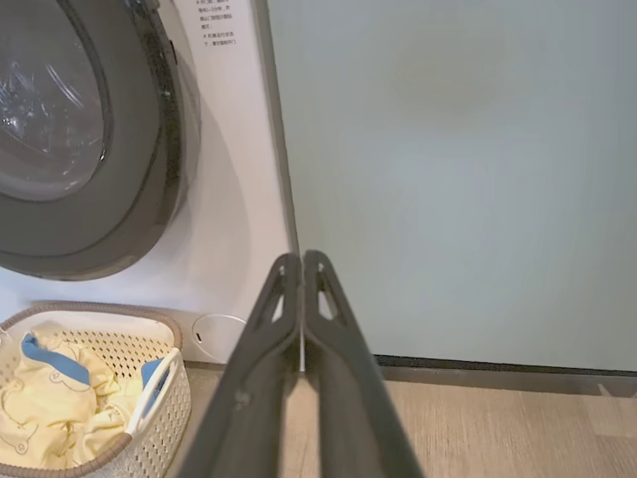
<question>So how far away from us is the surface at x=182, y=276 in this picture?</question>
<answer>approx. 0.55 m</answer>
<question>So how far away from us is the surface at x=578, y=438 in this picture?</question>
<answer>approx. 0.57 m</answer>
<question>So how far away from us is the surface at x=483, y=245 in this picture?</question>
<answer>approx. 0.46 m</answer>
<question>So how far away from us is the surface at x=599, y=46 in this picture?</question>
<answer>approx. 0.33 m</answer>
<question>So how far away from us is the surface at x=522, y=451 in this picture?</question>
<answer>approx. 0.56 m</answer>
<question>So how far away from us is the surface at x=440, y=308 in this picture?</question>
<answer>approx. 0.52 m</answer>
